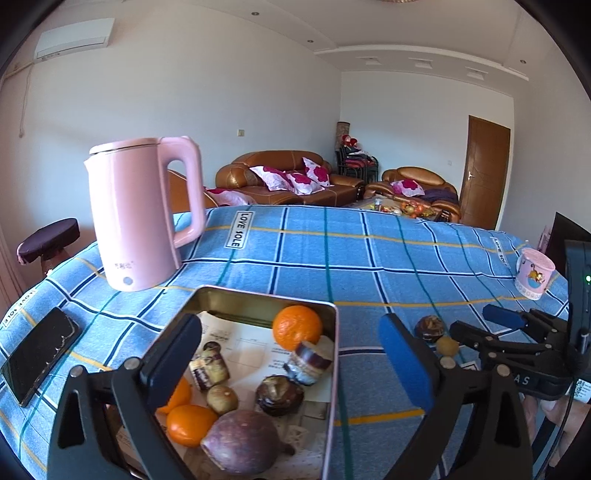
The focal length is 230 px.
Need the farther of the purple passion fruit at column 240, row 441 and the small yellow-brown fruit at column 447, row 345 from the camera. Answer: the small yellow-brown fruit
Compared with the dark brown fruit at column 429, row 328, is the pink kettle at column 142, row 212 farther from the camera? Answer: yes
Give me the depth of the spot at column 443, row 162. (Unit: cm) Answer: 308.7 centimetres
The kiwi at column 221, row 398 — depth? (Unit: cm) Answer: 13.8 centimetres
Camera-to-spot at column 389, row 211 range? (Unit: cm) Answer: 180.7 centimetres
